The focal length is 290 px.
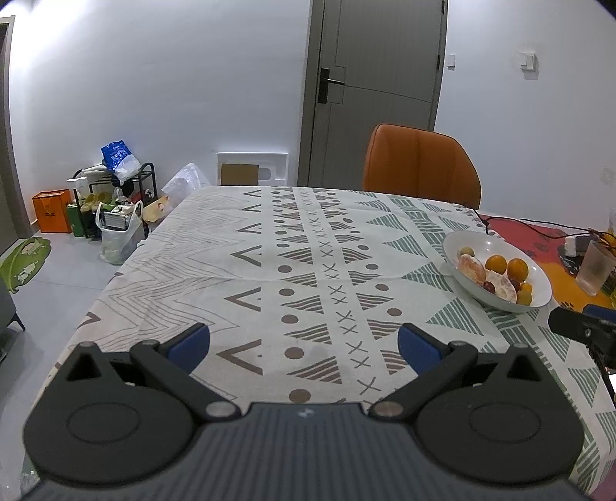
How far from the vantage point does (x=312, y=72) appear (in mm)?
1479

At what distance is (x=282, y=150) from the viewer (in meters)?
1.741

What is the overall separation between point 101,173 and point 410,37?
2237 mm

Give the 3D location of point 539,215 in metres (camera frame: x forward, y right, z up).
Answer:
(0.855, 0.946, 0.169)

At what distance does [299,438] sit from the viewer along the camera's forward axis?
0.050 meters

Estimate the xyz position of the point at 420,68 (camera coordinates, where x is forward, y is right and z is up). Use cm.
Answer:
(145.9, 75.2, 123.5)

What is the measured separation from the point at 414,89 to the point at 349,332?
183.6cm

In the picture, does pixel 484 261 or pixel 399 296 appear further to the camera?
pixel 484 261

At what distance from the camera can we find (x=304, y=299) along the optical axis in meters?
0.339

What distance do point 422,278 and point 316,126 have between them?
1542mm

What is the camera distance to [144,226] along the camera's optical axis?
5.333 feet

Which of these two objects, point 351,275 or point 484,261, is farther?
point 484,261

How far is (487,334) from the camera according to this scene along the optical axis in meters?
0.297

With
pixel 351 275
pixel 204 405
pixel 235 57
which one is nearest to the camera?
pixel 204 405

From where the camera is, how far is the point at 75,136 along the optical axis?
4.858 ft

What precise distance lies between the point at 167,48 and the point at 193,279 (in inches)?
70.72

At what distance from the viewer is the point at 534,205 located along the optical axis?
881mm
